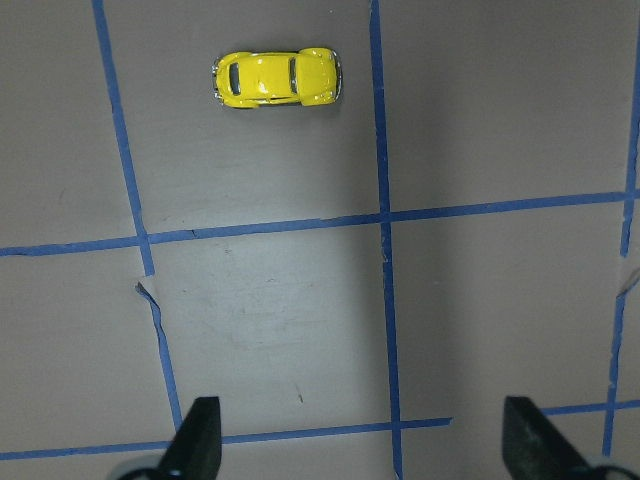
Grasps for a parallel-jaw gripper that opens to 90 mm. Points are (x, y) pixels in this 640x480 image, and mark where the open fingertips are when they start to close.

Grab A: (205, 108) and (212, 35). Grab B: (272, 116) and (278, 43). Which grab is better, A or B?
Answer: B

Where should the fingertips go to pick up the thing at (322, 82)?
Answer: [[274, 41], [280, 117]]

